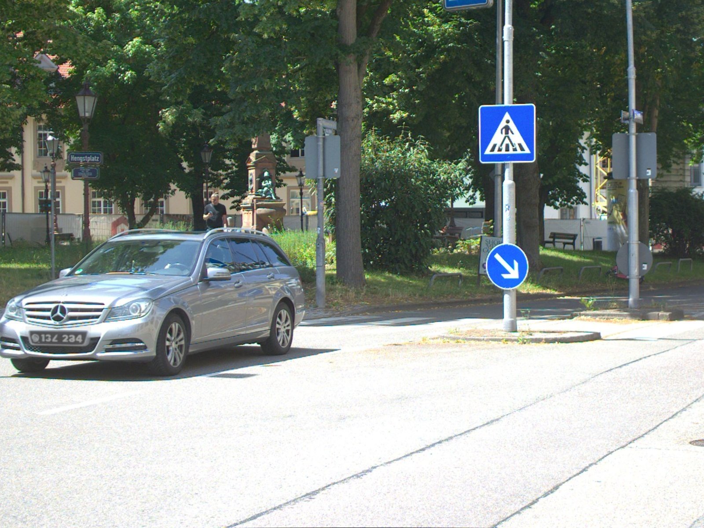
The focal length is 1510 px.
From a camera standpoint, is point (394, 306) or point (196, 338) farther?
point (394, 306)

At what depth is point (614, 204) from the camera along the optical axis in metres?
79.6

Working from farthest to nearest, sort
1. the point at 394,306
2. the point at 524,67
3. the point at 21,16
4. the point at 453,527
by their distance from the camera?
the point at 524,67 > the point at 21,16 > the point at 394,306 > the point at 453,527

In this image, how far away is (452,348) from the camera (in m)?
17.8

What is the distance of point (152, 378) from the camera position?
1440 centimetres

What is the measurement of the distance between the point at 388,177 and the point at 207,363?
767 inches

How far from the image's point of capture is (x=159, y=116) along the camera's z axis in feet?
193

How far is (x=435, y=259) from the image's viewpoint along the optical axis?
35.5 meters

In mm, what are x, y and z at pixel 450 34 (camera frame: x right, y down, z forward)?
(2311, -5323, 35191)

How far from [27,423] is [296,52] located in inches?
692

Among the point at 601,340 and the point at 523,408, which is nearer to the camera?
the point at 523,408

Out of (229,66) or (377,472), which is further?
(229,66)

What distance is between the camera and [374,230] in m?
29.3

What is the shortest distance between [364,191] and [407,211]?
5.94m

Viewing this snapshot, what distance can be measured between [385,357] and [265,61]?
1260 cm

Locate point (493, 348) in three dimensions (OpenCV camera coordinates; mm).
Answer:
(1655, 983, 17669)

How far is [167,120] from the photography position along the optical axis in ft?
193

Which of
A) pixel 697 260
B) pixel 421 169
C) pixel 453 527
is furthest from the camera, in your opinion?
pixel 697 260

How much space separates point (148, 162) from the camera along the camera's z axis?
187 ft

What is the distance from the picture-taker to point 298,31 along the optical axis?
2888 centimetres

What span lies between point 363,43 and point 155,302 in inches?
561

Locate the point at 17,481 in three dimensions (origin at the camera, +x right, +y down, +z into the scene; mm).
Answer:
(-1927, 1246, 8705)

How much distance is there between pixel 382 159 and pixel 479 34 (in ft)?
12.2
